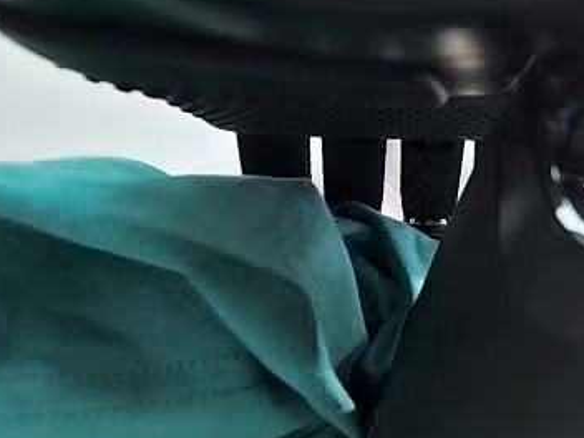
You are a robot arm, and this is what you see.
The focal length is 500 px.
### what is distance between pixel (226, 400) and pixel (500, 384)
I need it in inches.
Somewhere around 1.9in.

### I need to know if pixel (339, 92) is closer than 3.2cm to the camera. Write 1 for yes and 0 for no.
0

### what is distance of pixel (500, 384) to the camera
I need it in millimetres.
Estimated at 69mm.

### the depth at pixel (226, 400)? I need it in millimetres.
The camera is 94mm from pixel (226, 400).

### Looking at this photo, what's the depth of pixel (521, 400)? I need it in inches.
2.7in, roughly.

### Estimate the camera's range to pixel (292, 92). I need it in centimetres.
About 6.8cm.

